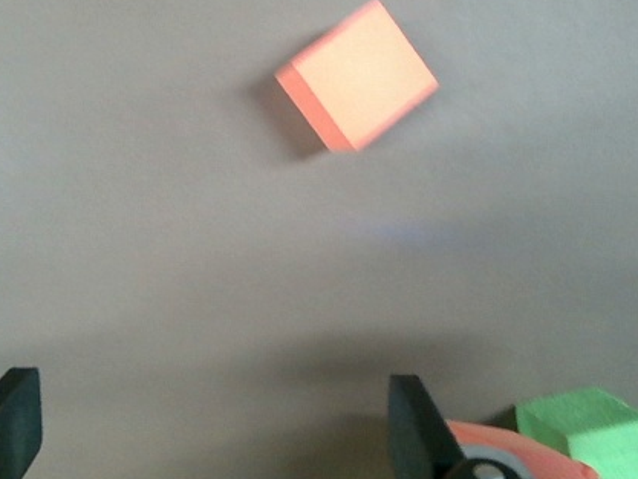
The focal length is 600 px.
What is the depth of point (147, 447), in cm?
38.5
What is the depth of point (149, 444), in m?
0.39
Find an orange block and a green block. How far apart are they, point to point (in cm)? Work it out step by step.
Orange block: at (361, 77), depth: about 33.3 cm
Green block: at (586, 424), depth: about 37.1 cm
Gap across the image: about 26.0 cm
Depth gap = 37.1 - 33.3 = 3.8 cm
Distance = sqrt(gap across the image^2 + depth gap^2) = sqrt(26.0^2 + 3.8^2) = 26.3 cm
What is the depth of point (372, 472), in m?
0.40
